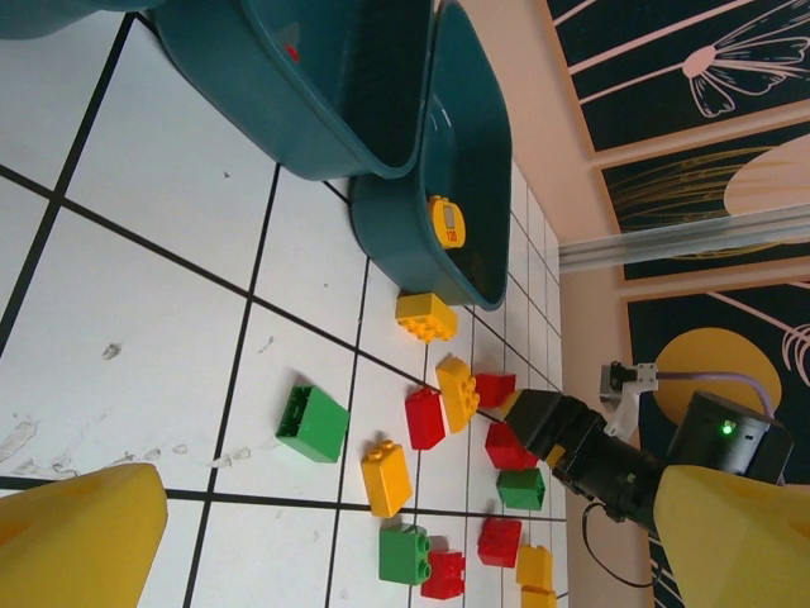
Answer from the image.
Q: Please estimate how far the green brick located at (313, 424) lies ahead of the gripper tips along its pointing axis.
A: Approx. 14.9 centimeters.
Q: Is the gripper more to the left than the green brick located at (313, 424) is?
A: no
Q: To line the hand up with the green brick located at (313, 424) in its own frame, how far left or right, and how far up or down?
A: Left: 5.1 centimeters, then down: 10.8 centimeters.
